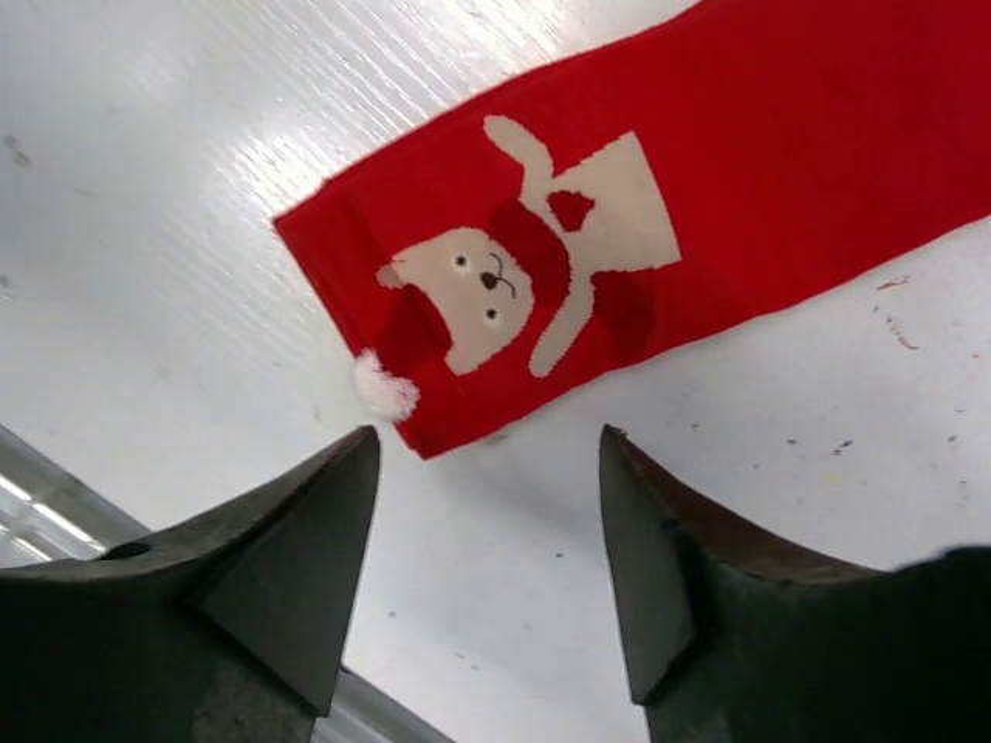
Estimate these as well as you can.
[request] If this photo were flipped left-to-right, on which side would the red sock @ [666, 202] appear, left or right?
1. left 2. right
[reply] 1
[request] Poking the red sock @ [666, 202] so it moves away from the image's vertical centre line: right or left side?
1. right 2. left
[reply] 2
